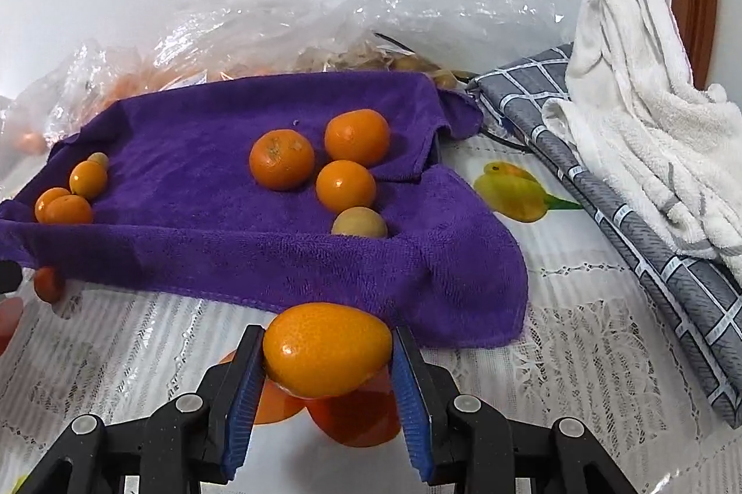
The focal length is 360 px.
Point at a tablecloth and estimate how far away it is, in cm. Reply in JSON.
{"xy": [576, 372], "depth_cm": 12.1}
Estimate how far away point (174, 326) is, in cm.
16.5
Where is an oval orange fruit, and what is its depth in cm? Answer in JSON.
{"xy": [326, 349], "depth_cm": 10.2}
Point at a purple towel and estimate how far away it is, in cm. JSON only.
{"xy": [205, 219], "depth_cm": 21.4}
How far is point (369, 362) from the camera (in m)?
0.104
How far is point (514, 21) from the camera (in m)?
0.240
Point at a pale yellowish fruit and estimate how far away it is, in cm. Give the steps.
Location: (358, 221)
Edges: (335, 219), (385, 224)
Size in the image = √((385 − 335)² + (224 − 219)²) = 50 px
Actual size ≈ 2.4 cm
Distance = focal length × actual size / size in the image = 360 × 2.4 / 50 = 17.3 cm
